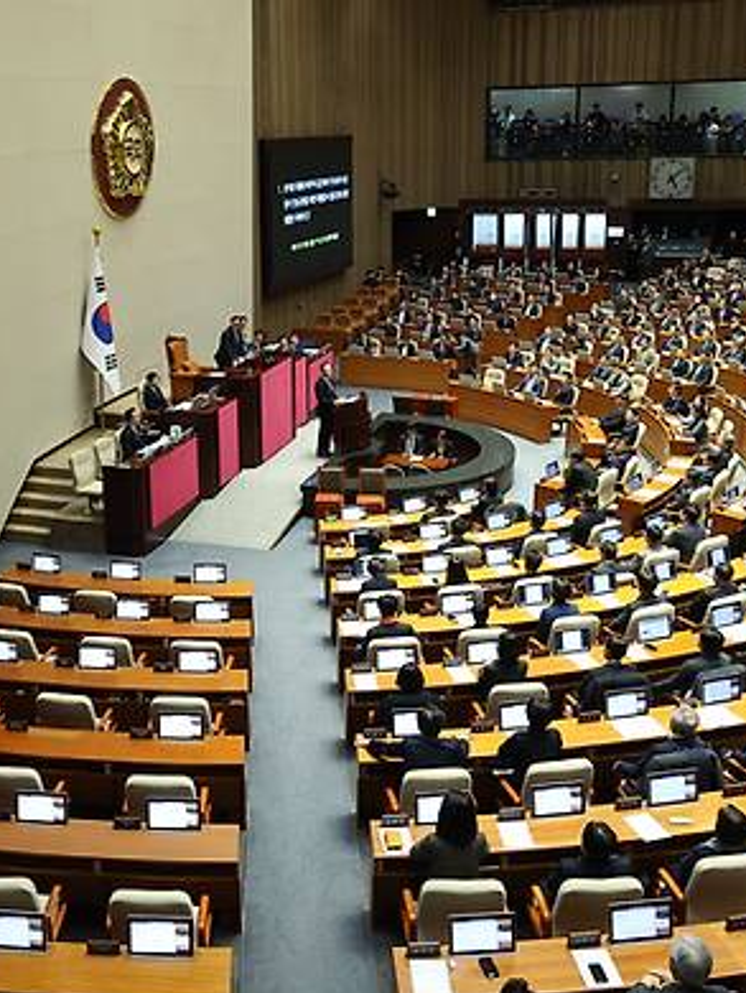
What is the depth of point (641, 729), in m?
8.305
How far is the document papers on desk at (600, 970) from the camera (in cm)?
571.1
